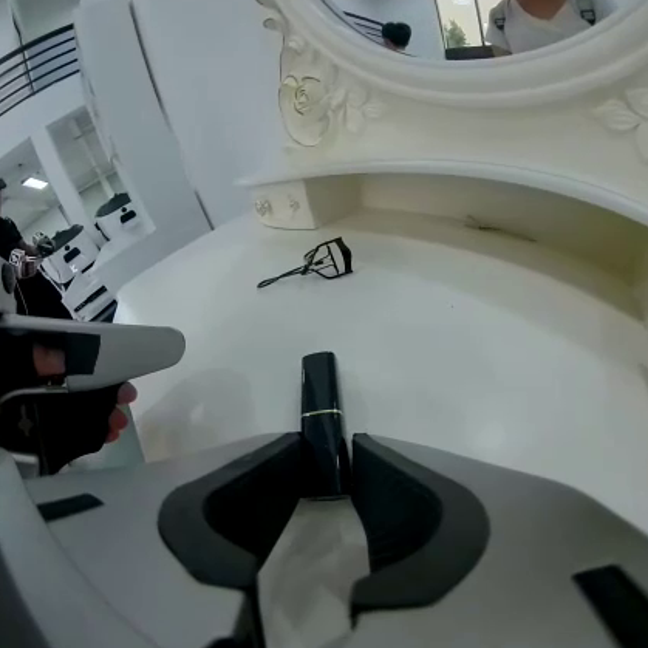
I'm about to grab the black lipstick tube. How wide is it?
around 1.8 centimeters
